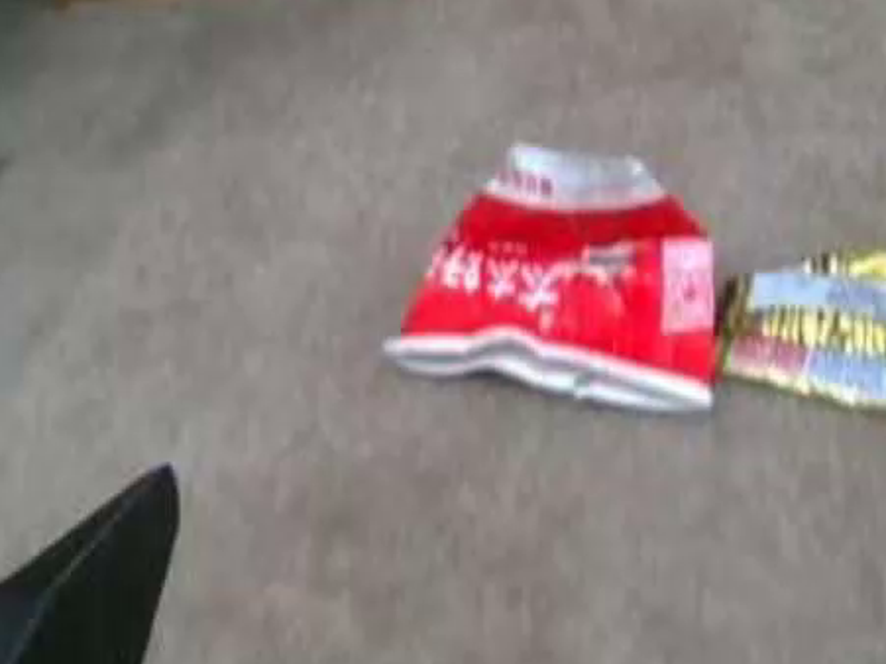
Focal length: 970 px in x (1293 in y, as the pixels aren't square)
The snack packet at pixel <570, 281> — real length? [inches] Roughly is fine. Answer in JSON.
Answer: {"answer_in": 6}
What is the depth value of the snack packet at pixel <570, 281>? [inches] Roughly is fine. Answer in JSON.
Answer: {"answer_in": 18}
